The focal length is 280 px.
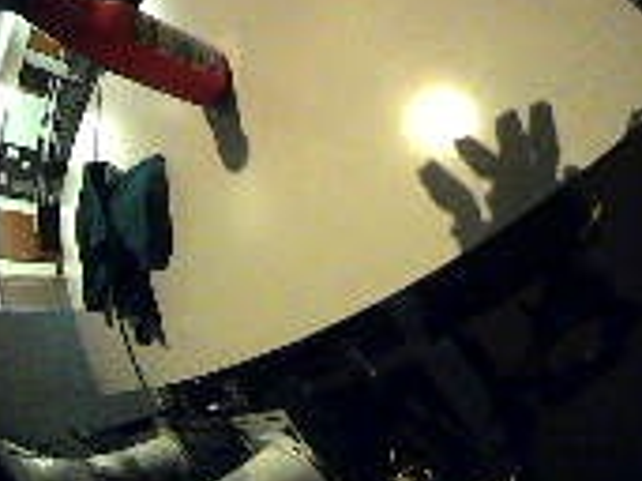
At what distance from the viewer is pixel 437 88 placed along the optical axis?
0.502 feet

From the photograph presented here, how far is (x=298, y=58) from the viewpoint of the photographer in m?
0.220

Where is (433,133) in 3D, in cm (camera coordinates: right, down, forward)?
(7.0, -6.7, 15.9)

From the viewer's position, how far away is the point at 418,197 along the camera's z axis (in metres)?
0.171

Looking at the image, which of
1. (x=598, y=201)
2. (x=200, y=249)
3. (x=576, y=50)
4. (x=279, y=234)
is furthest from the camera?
(x=598, y=201)

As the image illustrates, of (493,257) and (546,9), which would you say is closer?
(546,9)

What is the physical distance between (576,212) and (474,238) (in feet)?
2.916

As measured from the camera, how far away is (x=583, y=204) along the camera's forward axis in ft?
2.129

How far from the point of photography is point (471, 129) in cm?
14.5

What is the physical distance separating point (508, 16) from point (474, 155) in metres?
0.104

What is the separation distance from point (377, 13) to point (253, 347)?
0.318 metres

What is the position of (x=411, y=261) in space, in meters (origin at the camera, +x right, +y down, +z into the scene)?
(0.057, 0.015, 0.179)

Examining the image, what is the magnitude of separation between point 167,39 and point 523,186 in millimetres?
324

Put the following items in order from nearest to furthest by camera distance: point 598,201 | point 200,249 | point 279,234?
point 279,234
point 200,249
point 598,201

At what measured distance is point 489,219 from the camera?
146mm

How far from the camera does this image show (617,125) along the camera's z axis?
3.58 inches

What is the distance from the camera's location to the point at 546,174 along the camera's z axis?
0.123 meters

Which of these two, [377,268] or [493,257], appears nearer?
[377,268]

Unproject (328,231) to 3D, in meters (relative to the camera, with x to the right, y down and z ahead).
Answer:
(0.005, -0.007, 0.214)

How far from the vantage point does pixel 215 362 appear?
12.88 inches

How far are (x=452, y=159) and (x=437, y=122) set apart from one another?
2.7cm

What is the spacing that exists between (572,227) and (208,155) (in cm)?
100.3

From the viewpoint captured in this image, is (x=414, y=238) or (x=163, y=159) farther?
(x=163, y=159)
